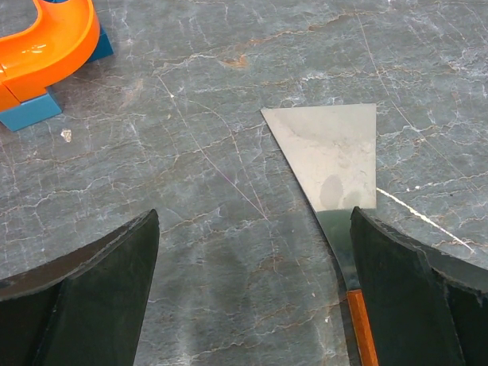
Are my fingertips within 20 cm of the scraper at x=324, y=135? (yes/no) Yes.
